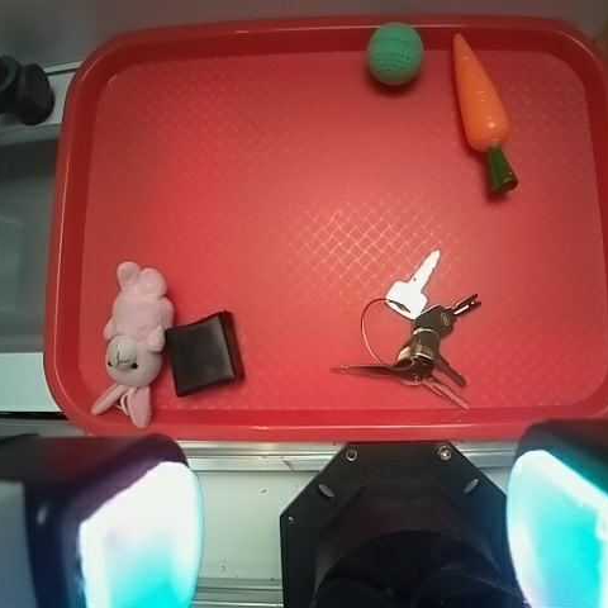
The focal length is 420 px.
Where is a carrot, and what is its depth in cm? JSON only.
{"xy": [481, 108], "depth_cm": 28.9}
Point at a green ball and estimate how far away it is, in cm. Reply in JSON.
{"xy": [395, 55], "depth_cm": 28.9}
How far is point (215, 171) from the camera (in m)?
0.307
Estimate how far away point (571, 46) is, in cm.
30.3
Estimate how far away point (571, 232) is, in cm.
29.9
